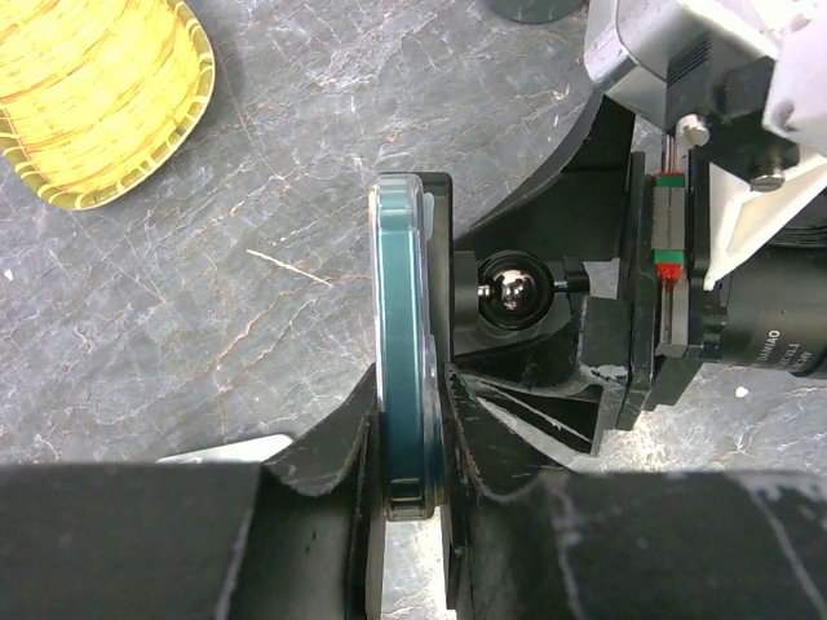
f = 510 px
Relative to the end effector, the ball joint @ (514, 288) falls on the right.
Measured at the fingertips, my distance to the teal phone @ (406, 349) is 51 mm.
The forward offset of the ball joint @ (514, 288) from the gripper's fingertips along the approach axis is 31 mm.
